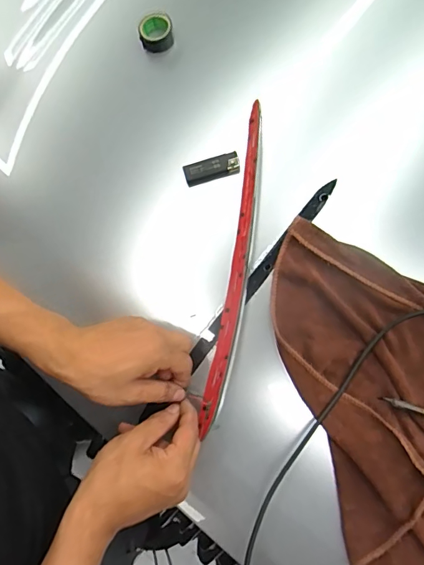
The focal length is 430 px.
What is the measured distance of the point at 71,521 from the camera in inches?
14.52

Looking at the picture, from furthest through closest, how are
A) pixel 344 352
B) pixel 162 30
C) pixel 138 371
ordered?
pixel 162 30 → pixel 344 352 → pixel 138 371

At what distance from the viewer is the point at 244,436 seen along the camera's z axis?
0.893 metres

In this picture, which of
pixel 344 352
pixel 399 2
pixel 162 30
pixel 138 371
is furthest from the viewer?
pixel 399 2

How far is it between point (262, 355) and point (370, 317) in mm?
519

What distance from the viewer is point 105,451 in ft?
1.334

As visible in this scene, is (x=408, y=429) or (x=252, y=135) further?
(x=252, y=135)

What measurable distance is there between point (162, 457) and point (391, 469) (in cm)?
23.2

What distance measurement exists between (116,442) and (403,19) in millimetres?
2276

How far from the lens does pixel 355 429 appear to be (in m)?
0.451

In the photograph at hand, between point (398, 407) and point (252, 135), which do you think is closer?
point (398, 407)

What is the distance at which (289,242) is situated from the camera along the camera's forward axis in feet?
1.611

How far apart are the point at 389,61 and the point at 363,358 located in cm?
195.0

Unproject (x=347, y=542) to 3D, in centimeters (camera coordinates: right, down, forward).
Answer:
(13.7, 26.2, 43.6)

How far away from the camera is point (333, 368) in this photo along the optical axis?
45.6cm

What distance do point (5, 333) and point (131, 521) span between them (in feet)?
0.670

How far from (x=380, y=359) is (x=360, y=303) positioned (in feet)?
0.203

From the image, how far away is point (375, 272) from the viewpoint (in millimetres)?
475

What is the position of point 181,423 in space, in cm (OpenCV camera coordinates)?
(-3.0, 14.1, 43.4)

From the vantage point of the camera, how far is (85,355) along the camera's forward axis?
1.296 ft

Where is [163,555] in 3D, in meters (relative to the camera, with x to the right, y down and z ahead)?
(-0.141, 0.795, 1.259)

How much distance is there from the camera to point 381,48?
1.925m

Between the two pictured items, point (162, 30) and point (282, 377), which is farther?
point (282, 377)
